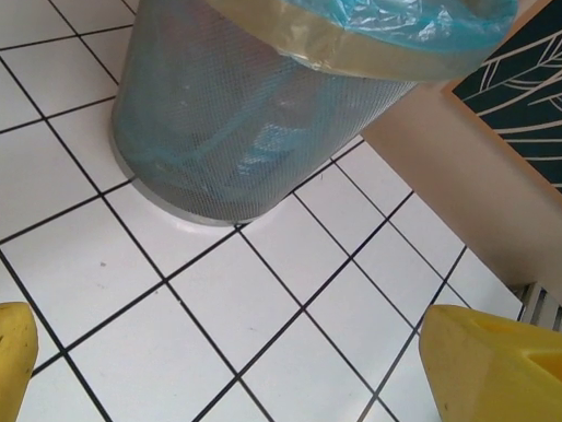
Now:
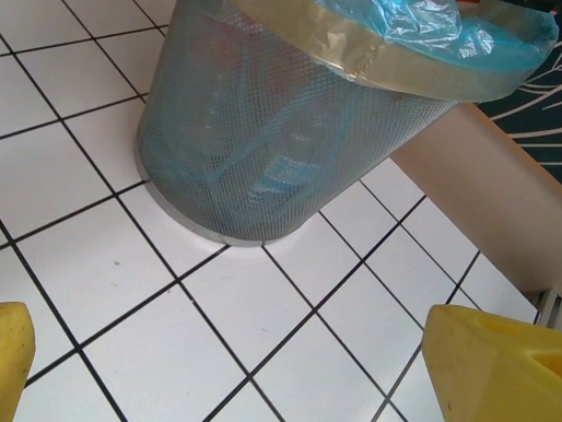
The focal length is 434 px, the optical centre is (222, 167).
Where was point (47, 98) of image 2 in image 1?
[30, 97]
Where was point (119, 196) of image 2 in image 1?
[105, 196]
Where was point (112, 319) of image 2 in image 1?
[98, 322]
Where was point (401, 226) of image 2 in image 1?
[389, 222]
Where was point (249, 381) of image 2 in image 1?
[238, 381]
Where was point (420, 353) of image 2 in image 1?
[409, 350]
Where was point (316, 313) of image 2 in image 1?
[304, 311]
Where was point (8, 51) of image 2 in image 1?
out of view
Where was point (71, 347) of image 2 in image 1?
[57, 351]
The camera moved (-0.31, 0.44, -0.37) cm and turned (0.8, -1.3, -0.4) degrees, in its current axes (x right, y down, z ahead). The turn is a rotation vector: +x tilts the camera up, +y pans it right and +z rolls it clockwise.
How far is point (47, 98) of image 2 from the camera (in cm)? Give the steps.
Match in image 1: (30, 97)
Lens distortion: small
With the camera's turn undone = (30, 97) rotated by (-0.8, 1.3, 0.4) degrees = (43, 103)
Parallax in y = 103 − 98 = 5 px, too small to triangulate
Estimated depth ≈ 44.5 cm
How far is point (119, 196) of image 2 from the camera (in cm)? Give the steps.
Match in image 1: (105, 196)
Lens distortion: small
With the camera's turn undone = (105, 196) rotated by (-0.8, 1.3, 0.4) degrees = (115, 201)
Parallax in y = 201 − 196 = 5 px, too small to triangulate
Estimated depth ≈ 41.1 cm
